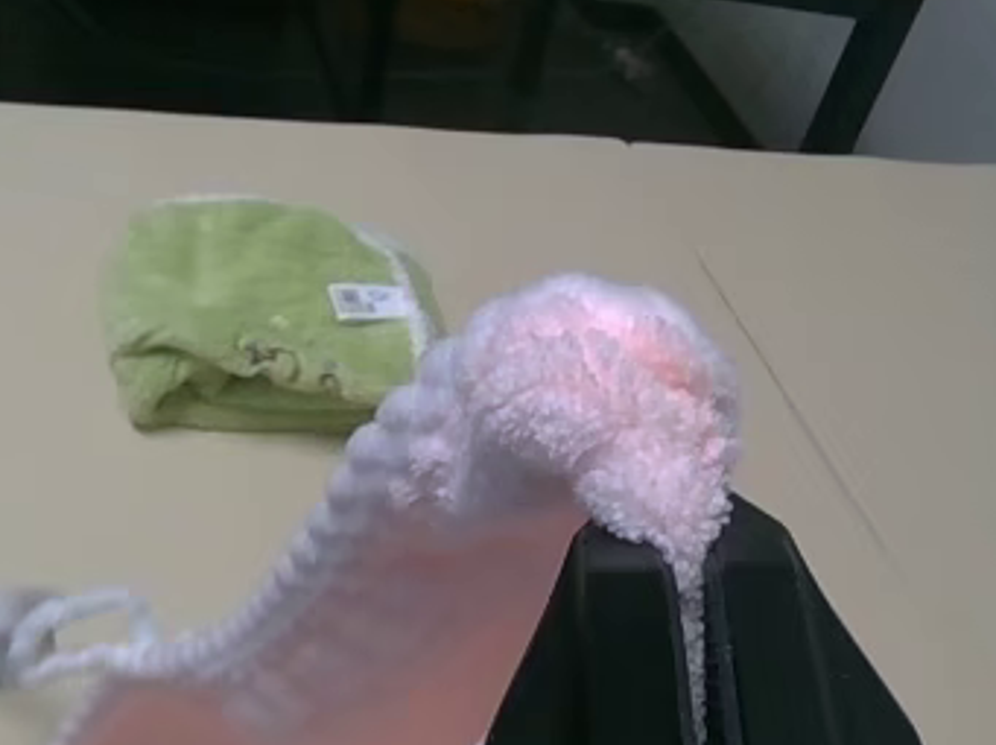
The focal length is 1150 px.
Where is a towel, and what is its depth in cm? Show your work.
Location: (255, 316)
Endpoints: (106, 314), (436, 314)
Size in pixels = 436 - 106 = 330 px
True size ≈ 14.8 cm
Depth = focal length × true size / size in pixels = 1150 × 14.8 / 330 = 51.6 cm
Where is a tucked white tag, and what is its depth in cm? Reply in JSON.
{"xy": [357, 302], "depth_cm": 53.4}
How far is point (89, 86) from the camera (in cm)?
186.2
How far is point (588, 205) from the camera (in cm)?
73.5
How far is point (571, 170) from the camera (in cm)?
75.9
